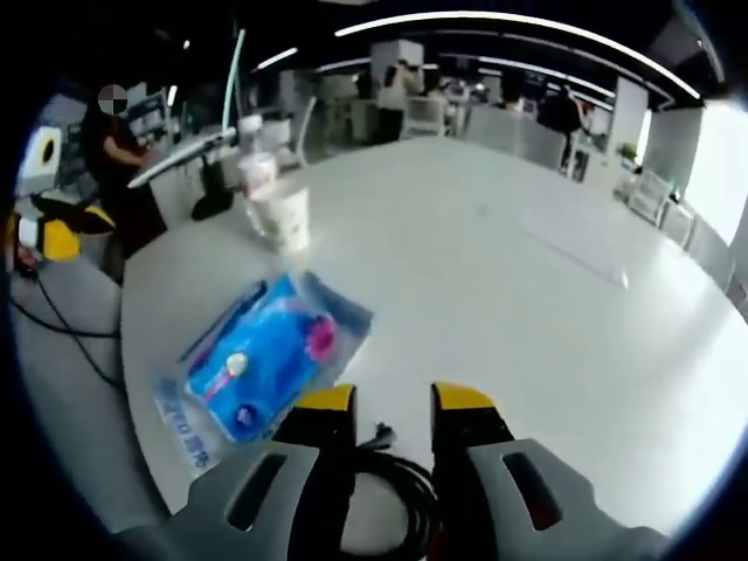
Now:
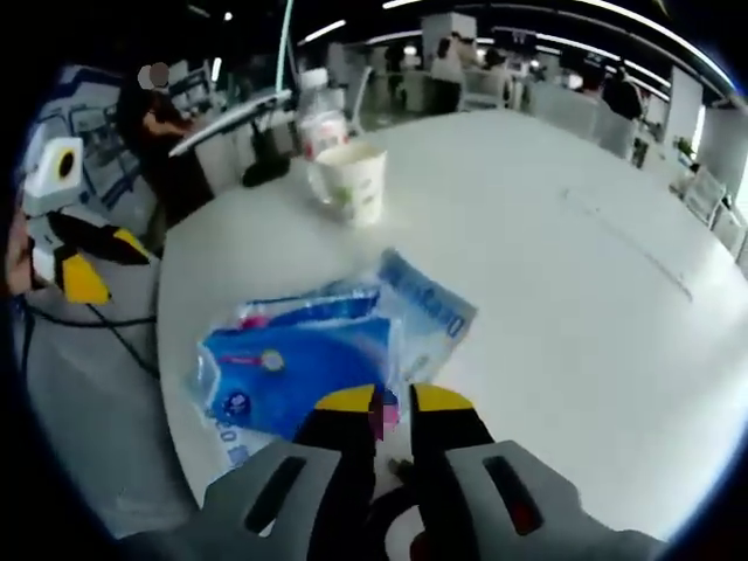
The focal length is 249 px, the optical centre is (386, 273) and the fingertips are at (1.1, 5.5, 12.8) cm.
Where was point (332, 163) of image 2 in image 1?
[263, 199]
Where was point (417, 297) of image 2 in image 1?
[327, 308]
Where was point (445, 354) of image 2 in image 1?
[350, 352]
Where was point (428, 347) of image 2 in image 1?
[337, 347]
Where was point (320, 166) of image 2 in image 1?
[254, 203]
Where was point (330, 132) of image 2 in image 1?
[264, 172]
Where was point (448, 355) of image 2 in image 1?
[352, 352]
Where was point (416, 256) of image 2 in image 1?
[332, 274]
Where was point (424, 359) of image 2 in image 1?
[334, 357]
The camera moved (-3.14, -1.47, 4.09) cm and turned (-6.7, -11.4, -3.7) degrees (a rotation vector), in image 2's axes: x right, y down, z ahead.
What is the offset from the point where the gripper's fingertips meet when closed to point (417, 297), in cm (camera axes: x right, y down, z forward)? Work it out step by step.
Match in image 1: (327, 308)
Lens distortion: small
Corrected for the turn = (327, 308) rotated by (6.7, 11.4, 3.7) degrees = (377, 276)
Shift in x = 377 − 417 = -40 px
Pixels from centre = 377 − 386 = -9 px
Depth = (focal length × move right − pixels from centre × move ahead) ÷ shift = (249 × (-3.14) − (-9) × 4.09) ÷ (-40) = (-781.86 − (-36.81)) ÷ (-40) = -745.05 ÷ (-40) = 18.6 cm
Right of the camera = (x − centre x) × depth ÷ focal length = (417 − 386) × 18.6 ÷ 249 = 2.3 cm
Down from the camera = (y − centre y) × depth ÷ focal length = (297 − 273) × 18.6 ÷ 249 = 1.8 cm
From the fingertips = (right, down, depth) − fingertips = (2.3, 1.8, 18.6) − (1.1, 5.5, 12.8) = (1.2, -3.7, 5.8) cm
Would the fingertips close on that exact spot? no
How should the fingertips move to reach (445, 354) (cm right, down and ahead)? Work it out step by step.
Match in image 1: (350, 352)
Lens distortion: too large to triangulate
Depth by eye ≈ 15.3 cm
Right of the camera ≈ 3.9 cm
Down from the camera ≈ 5.3 cm
From the fingertips = (right, down, depth) − fingertips = (3.9, 5.3, 15.3) − (1.1, 5.5, 12.8) = (2.8, -0.2, 2.5) cm
Would the fingertips close on that exact spot? no
